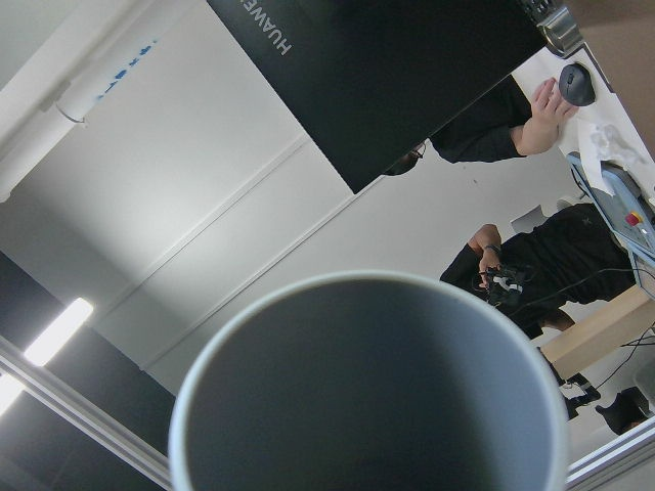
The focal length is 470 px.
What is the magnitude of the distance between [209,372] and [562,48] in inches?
26.81

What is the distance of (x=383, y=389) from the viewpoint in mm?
148

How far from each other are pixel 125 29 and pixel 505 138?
60.56 inches

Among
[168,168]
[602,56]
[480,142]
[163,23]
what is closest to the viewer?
[602,56]

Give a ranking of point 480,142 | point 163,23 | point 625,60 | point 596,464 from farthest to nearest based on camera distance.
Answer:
point 163,23, point 480,142, point 596,464, point 625,60

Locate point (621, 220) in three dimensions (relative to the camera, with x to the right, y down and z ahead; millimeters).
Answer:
(736, -59, 1187)

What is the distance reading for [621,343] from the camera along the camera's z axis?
58.63 inches

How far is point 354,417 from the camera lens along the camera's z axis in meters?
0.15

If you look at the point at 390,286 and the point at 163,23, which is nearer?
the point at 390,286

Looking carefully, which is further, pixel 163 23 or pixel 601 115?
pixel 163 23

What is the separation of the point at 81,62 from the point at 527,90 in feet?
5.72

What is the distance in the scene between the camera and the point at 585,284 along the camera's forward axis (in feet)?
5.51

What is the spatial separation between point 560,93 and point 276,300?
107.6cm

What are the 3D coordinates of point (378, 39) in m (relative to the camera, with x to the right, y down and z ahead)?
(0.066, -0.277, 0.639)

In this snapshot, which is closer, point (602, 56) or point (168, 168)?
point (602, 56)

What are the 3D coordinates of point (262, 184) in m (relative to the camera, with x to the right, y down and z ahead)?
(-0.369, -0.330, 2.631)

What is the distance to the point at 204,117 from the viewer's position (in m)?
2.51

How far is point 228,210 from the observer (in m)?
2.69

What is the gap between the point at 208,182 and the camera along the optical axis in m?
2.63

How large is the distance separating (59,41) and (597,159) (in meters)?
1.96

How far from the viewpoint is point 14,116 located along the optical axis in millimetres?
1972

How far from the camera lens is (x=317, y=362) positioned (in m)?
0.14

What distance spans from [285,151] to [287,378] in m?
2.49
